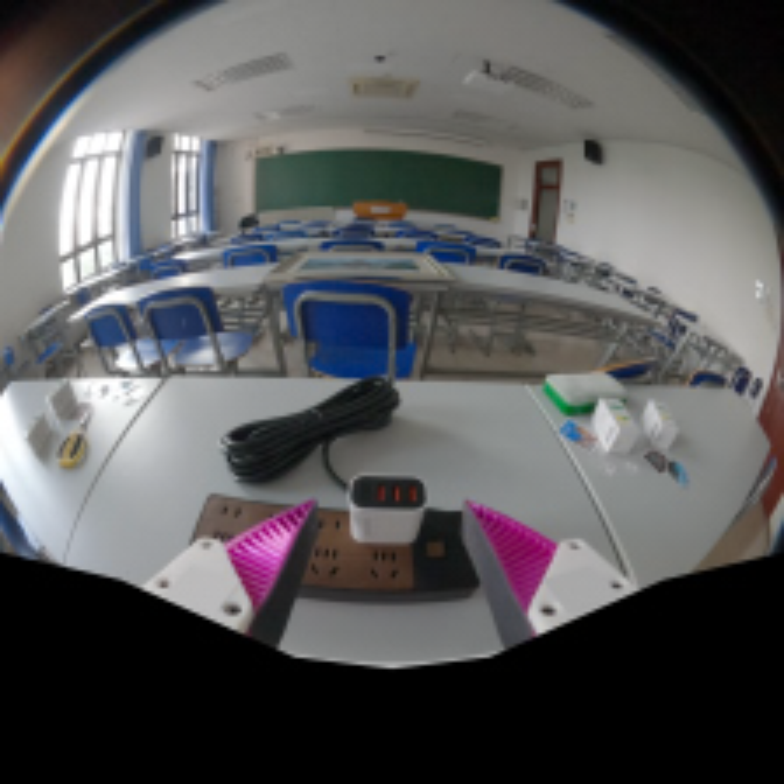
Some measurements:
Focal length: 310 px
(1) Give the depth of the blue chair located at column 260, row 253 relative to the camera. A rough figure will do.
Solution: 1.65 metres
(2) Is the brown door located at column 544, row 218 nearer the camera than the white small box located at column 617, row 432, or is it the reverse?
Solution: the white small box
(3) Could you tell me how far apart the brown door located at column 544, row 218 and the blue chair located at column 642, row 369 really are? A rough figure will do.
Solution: 6.56 metres
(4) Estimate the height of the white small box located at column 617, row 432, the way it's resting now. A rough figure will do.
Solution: 0.05 metres
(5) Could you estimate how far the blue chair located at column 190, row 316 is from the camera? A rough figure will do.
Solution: 0.89 metres
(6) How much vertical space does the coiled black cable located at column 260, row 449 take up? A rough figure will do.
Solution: 0.05 metres
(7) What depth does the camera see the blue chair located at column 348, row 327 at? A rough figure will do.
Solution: 0.87 metres
